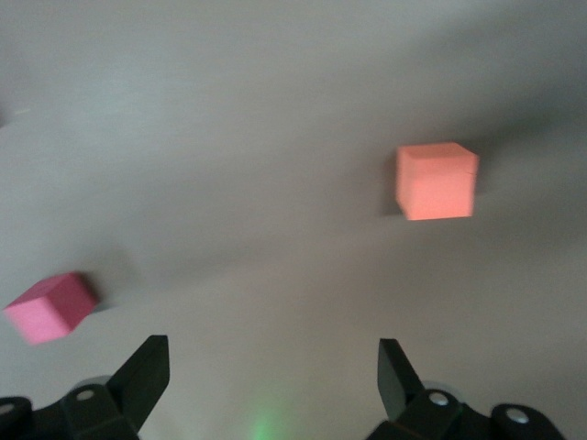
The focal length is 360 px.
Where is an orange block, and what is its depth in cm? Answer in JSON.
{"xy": [437, 181], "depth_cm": 33.9}
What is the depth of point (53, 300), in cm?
43.1
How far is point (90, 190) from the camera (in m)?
0.422
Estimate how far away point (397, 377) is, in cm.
12.0
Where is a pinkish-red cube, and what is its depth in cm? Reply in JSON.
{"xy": [50, 306], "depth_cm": 42.5}
